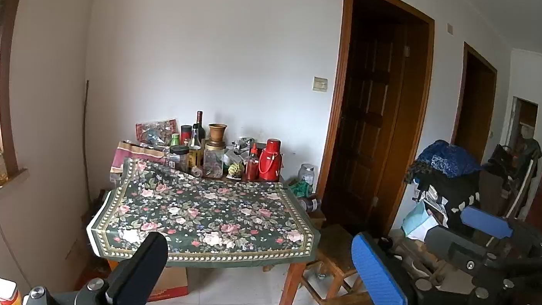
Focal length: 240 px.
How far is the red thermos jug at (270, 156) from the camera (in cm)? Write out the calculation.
Physical size ≈ 19.5 cm
Edge pixels: (268, 181), (273, 139)
Apparent size = √((273 − 268)² + (181 − 139)²) = 42 px
Depth = focal length × physical size ÷ apparent size = 240 × 19.5 ÷ 42 = 111.4 cm
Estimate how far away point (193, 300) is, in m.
1.191
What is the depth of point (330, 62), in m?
1.285
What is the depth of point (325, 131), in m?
1.452
